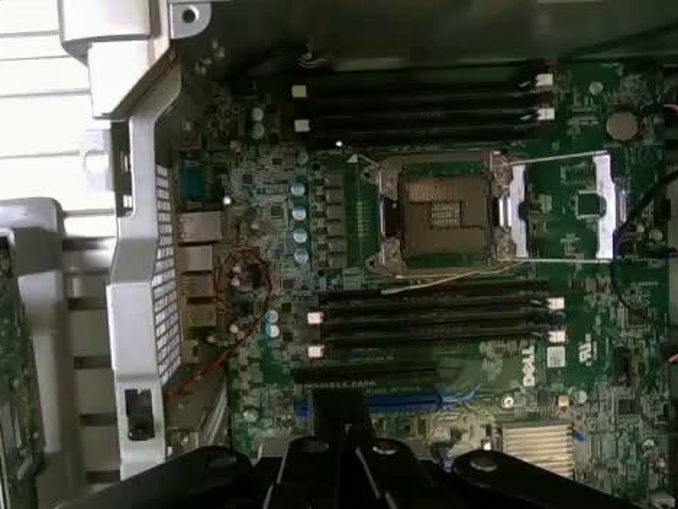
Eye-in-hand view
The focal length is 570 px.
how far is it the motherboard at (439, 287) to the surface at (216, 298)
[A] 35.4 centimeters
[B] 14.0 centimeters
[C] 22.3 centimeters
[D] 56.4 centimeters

[B]

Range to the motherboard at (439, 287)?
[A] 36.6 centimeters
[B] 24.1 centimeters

[A]

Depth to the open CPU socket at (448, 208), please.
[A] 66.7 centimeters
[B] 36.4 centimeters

[B]

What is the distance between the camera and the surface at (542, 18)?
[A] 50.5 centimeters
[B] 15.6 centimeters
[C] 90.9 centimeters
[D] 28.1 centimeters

[D]

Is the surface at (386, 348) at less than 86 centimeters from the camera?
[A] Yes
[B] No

[A]

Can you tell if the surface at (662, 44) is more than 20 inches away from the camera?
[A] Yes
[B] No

[B]

